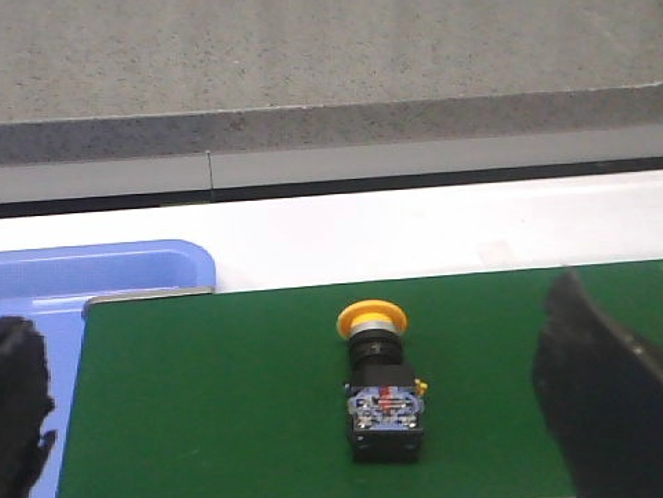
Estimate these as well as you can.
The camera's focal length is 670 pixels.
Pick the nearer of the surface at (599, 43) and the surface at (4, 388).
The surface at (4, 388)

Pick the nearer of the surface at (651, 356) and the surface at (501, 3).
The surface at (651, 356)

Pick the nearer of the surface at (622, 376) and the surface at (601, 107).
The surface at (622, 376)

What's the depth of the surface at (361, 322) in this frame? Roughly is fine.
15 in

